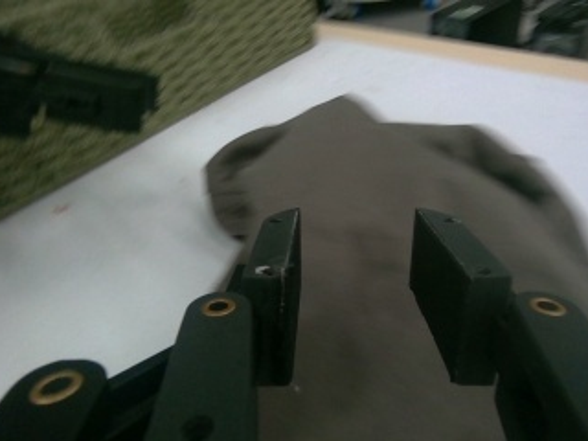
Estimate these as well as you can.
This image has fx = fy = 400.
**closer one? pixel x=399, y=269 / pixel x=563, y=39**
Pixel x=399, y=269

**I'm wondering how far pixel x=399, y=269 is from pixel x=327, y=52.**
34 centimeters

**Find the depth of pixel x=327, y=52.**
46 centimeters

**How far is pixel x=377, y=214 from me, looking through this camera?**
22 centimeters

**From the camera, how far is pixel x=179, y=147?**
35 centimeters

**Find the distance between pixel x=171, y=293 and the camera.**
23 centimeters

**For this image, is pixel x=173, y=283 less than 40 centimeters away from the camera? Reply YES or NO.**
YES

